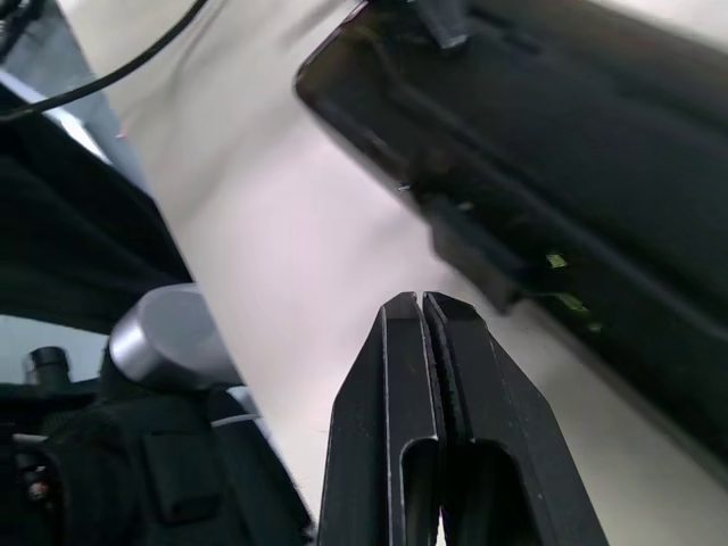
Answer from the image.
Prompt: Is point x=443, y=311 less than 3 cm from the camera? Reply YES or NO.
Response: NO

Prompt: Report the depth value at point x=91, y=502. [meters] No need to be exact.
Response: Around 0.27 m

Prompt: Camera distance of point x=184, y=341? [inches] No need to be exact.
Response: Around 16 in

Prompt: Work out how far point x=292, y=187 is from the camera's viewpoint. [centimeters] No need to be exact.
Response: Around 19 cm

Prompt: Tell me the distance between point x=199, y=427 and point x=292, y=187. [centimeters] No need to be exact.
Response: Around 24 cm

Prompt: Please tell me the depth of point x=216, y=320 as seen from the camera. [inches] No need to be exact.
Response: Around 7 in

